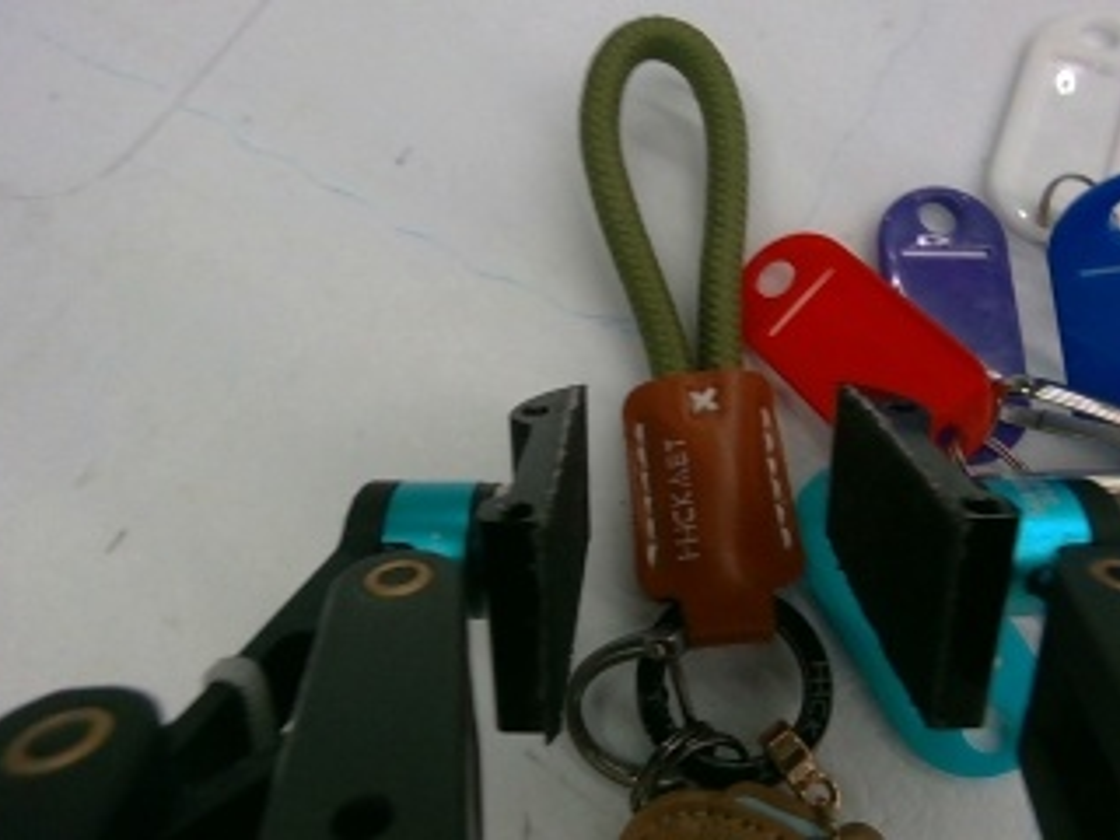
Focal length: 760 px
**Question:** How wide does the tan leather charm at 719,551 measure?
[1] 2 cm
[2] 10 cm
[3] 5 cm
[4] 1 cm
**Answer:** 1

**Question:** Okay, and how long is the tan leather charm at 719,551?
[1] 8 cm
[2] 15 cm
[3] 2 cm
[4] 4 cm
**Answer:** 4

**Question:** Estimate how far from the lens the tan leather charm at 719,551 is.
[1] 5 cm
[2] 16 cm
[3] 11 cm
[4] 7 cm
**Answer:** 3

